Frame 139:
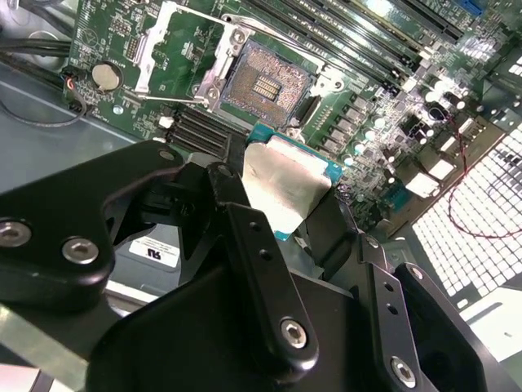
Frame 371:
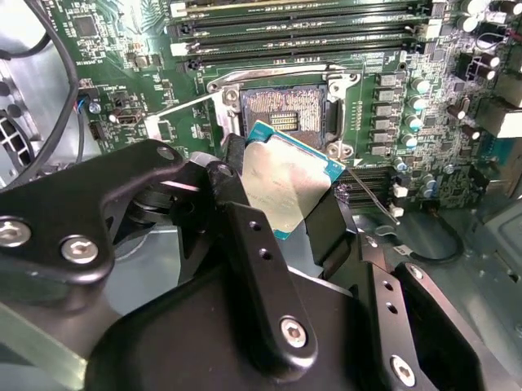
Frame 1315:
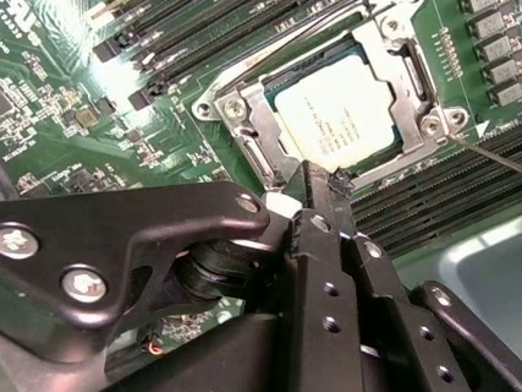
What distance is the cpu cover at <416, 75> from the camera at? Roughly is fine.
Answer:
20 cm
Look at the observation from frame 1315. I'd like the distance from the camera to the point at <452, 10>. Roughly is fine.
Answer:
19 cm
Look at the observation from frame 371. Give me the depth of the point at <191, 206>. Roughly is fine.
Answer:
11 cm
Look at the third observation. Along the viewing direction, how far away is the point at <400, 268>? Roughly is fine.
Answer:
25 cm
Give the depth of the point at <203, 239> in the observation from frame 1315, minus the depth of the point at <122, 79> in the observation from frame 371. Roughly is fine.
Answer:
-11 cm
